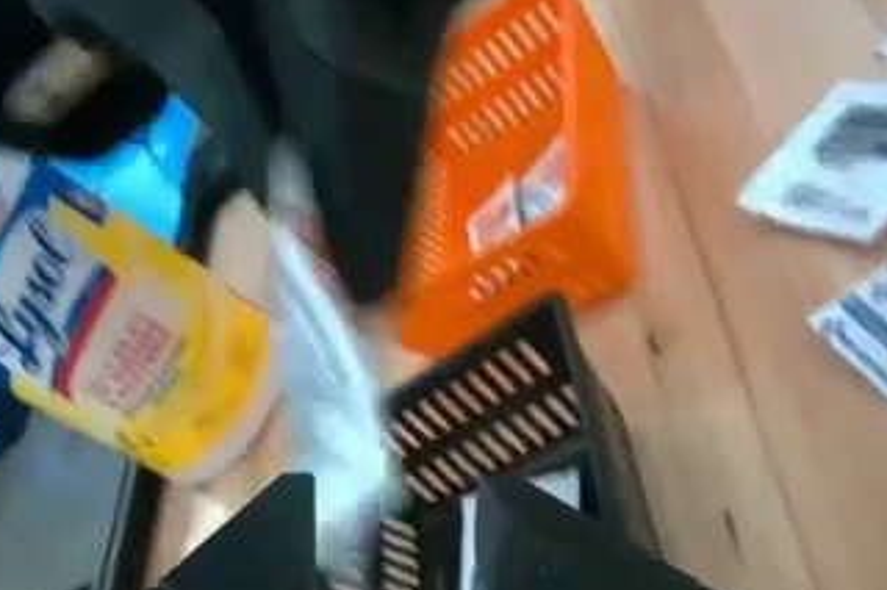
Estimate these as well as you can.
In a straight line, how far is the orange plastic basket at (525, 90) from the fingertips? 0.352 metres
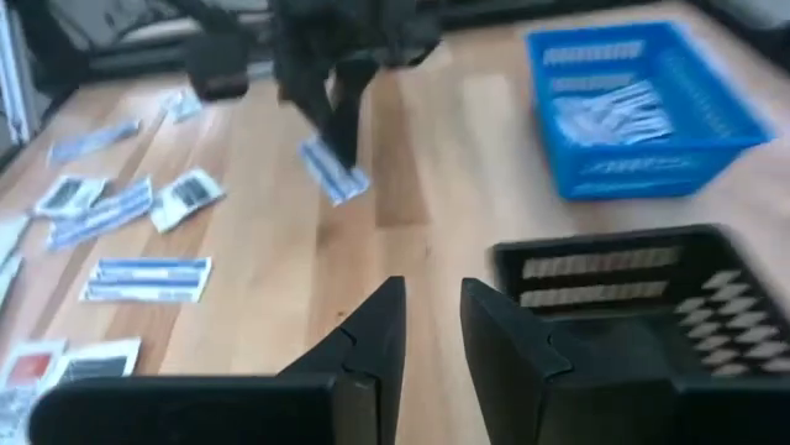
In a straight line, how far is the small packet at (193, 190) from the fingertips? 0.292 metres
